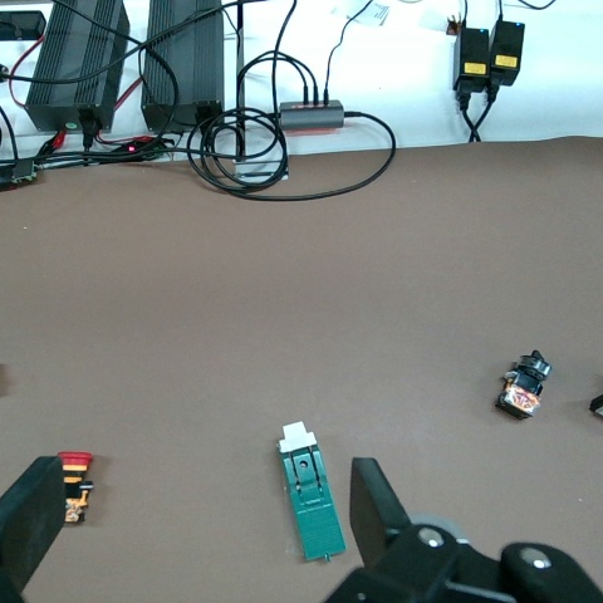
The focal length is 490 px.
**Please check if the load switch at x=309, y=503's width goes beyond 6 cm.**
nope

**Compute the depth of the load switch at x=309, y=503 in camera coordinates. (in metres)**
0.50 m

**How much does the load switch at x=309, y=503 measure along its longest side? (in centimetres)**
14 cm

